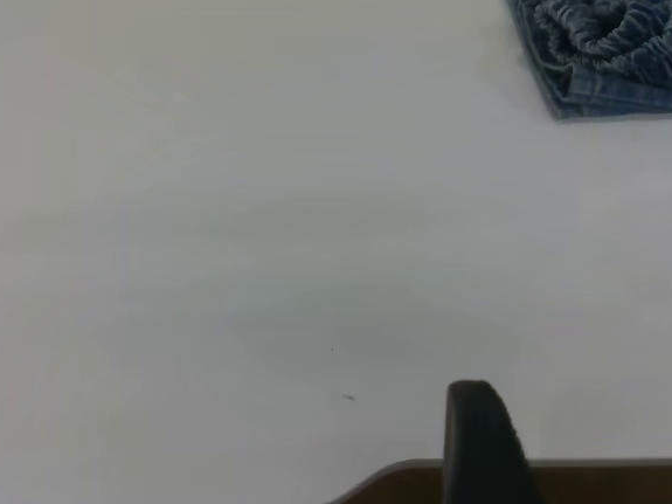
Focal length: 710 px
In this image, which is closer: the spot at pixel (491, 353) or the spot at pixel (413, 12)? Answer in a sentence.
It's the spot at pixel (491, 353).

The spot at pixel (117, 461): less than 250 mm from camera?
No

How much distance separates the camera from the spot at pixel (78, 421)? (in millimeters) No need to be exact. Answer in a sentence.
It's roughly 388 mm from the lens.

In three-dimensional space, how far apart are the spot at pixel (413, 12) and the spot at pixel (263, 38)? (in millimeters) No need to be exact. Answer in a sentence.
It's about 116 mm.

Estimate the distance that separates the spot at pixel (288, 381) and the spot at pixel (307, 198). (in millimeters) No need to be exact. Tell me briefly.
Somewhere around 127 mm.

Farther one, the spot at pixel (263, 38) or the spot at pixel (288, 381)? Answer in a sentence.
The spot at pixel (263, 38) is farther.

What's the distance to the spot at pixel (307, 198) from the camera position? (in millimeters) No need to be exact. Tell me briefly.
Looks like 465 mm.

